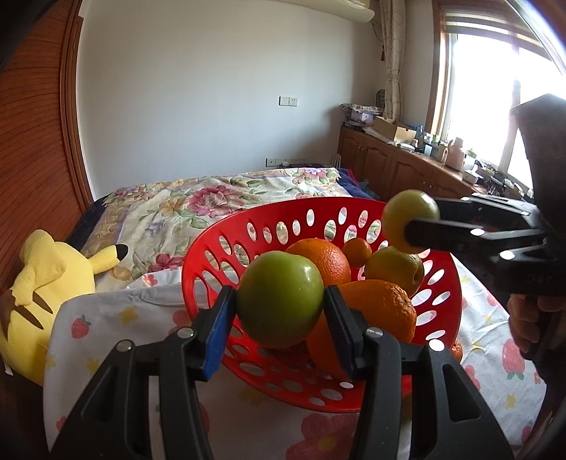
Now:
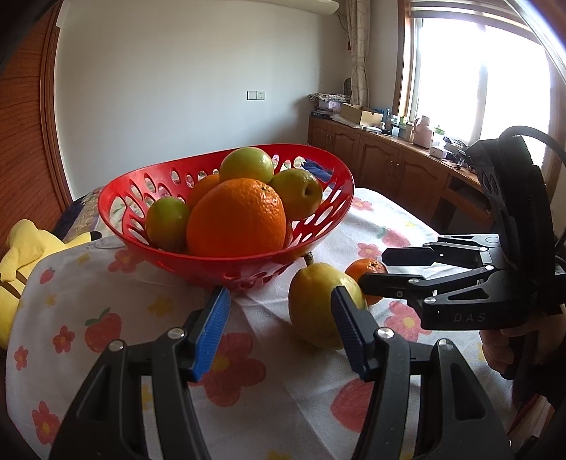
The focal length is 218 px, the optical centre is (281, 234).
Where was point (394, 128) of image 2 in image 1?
[427, 147]
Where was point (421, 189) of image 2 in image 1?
hidden
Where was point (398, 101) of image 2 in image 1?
[431, 118]
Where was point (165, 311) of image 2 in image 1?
[261, 398]
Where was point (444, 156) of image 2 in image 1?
[476, 181]
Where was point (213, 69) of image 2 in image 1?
[245, 71]
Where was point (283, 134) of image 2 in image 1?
[314, 142]
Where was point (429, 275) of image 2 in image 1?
[480, 336]
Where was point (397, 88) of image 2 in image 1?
[431, 104]
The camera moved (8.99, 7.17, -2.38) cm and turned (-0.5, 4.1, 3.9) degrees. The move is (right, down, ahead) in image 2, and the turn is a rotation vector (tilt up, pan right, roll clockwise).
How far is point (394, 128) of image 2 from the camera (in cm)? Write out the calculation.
Match in image 1: (427, 147)
Lens distortion: too large to triangulate
Estimated depth ≈ 141.2 cm
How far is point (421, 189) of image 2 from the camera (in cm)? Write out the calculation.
Match in image 1: hidden, so can't triangulate
Estimated depth ≈ 112.6 cm
